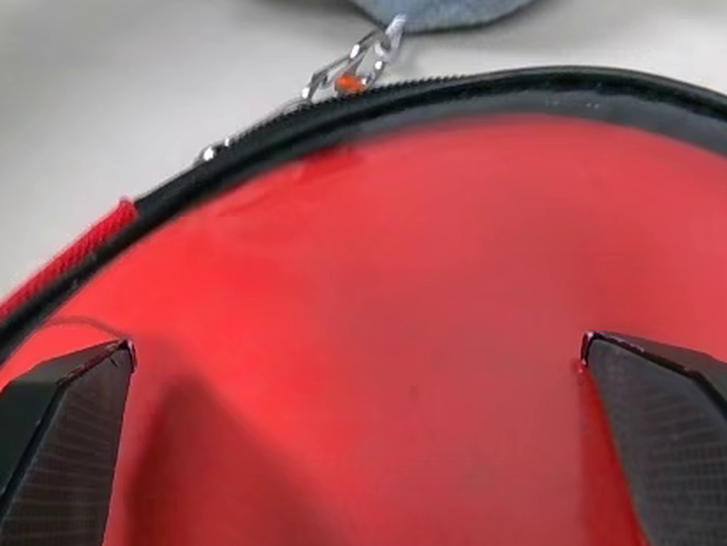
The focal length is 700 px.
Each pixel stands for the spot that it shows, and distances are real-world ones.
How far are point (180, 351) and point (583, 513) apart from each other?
2.54 inches

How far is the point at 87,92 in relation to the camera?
0.180m

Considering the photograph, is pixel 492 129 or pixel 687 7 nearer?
pixel 492 129

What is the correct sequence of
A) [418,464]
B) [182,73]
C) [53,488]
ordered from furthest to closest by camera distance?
[182,73], [418,464], [53,488]

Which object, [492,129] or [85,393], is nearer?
[85,393]

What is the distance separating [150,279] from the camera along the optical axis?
0.119 meters

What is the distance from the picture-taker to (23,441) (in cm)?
6.6

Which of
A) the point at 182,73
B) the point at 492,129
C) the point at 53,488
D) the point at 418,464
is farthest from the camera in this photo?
the point at 182,73

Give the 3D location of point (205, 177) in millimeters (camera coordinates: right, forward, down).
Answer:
(-30, 130, -18)

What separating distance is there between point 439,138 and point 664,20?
0.084 meters

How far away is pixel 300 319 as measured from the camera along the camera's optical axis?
0.372 ft

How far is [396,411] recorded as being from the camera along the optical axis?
104 mm

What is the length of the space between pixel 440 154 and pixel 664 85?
0.046 m

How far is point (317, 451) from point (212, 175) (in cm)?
5.8

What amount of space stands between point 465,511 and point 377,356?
26 mm

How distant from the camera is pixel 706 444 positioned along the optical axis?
0.078 m

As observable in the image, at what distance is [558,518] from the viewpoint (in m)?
0.096

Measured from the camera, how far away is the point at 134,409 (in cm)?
10.6

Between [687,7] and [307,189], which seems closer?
[307,189]

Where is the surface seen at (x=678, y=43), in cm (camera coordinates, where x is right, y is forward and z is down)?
(7.4, 17.6, -5.4)

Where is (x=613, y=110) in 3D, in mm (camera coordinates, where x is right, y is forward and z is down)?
(46, 137, -30)

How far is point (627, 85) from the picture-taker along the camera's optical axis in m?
0.141
